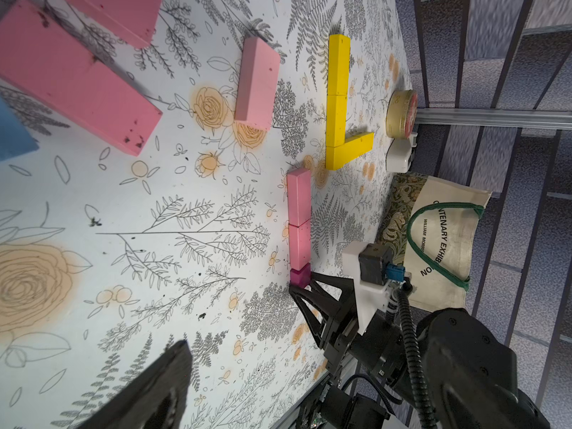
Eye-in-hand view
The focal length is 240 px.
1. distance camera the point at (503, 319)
I'd say 59.8 cm.
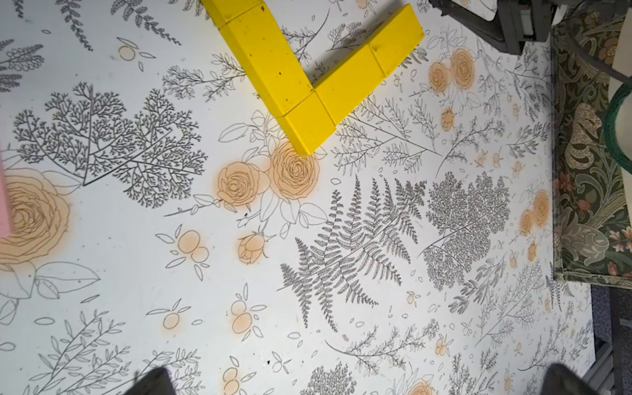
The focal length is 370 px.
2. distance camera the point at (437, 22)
I'd say 33.4 cm.
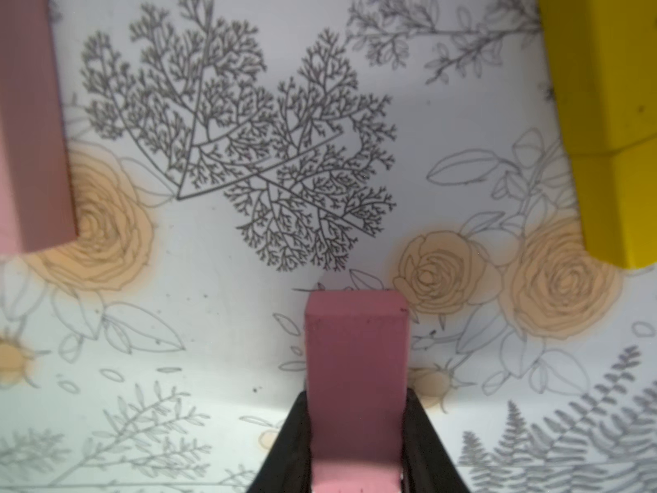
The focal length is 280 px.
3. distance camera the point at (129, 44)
I'd say 7.4 cm.
